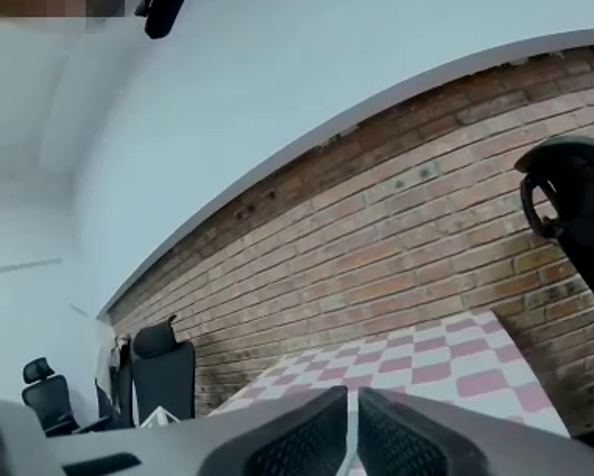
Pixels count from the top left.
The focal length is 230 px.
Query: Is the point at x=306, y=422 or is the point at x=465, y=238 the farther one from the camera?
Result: point at x=465, y=238
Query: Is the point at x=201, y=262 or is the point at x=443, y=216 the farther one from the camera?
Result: point at x=201, y=262
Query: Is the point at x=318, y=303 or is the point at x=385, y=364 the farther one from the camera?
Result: point at x=318, y=303
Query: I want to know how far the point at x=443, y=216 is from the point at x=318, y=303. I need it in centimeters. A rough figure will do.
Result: 52
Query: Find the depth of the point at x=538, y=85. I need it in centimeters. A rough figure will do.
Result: 42
